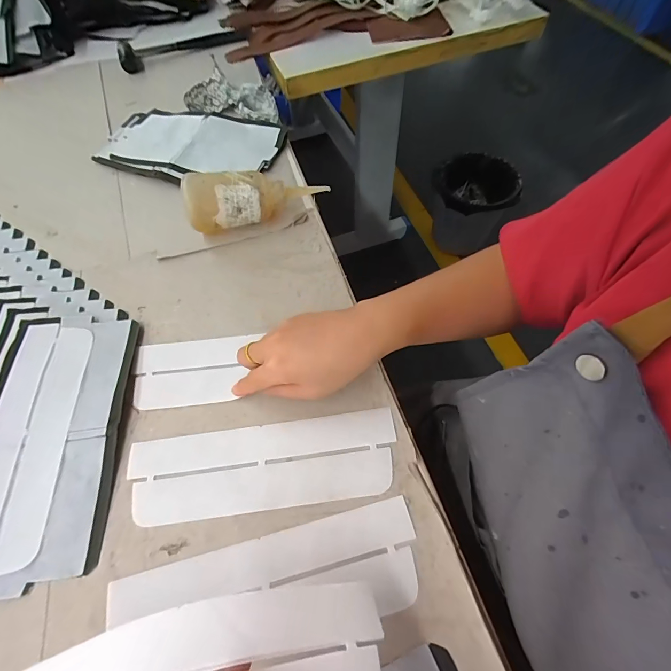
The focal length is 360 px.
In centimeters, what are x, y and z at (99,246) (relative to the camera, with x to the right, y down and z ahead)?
(-29.3, -11.1, 44.1)

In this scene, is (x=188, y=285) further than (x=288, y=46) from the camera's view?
No

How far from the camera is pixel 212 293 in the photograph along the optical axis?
0.397 meters

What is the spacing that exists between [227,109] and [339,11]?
349 millimetres

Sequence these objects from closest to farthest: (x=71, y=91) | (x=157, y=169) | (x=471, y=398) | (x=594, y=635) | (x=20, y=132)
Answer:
(x=594, y=635)
(x=471, y=398)
(x=157, y=169)
(x=20, y=132)
(x=71, y=91)

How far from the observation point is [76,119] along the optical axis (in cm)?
58.6

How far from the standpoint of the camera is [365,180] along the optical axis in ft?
5.130

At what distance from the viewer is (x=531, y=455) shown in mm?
211

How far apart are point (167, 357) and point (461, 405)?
0.927ft

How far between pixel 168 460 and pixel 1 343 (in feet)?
0.746

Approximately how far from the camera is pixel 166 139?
53.6cm

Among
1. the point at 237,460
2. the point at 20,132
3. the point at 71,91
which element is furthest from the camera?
the point at 71,91

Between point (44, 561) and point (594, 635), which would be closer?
point (594, 635)

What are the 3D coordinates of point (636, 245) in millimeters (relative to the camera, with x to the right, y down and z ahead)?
(158, -47, 187)

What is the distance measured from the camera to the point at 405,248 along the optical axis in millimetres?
1411

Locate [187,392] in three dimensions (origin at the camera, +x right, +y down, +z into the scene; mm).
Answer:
(-141, 54, 339)

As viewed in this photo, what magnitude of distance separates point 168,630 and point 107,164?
1.889 feet

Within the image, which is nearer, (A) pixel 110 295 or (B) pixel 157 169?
(A) pixel 110 295

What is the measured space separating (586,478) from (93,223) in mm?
565

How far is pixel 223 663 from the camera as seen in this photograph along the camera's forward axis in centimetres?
18.3

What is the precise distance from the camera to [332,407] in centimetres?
32.0

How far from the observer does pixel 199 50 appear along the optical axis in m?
0.688

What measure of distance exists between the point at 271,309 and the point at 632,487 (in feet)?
1.037
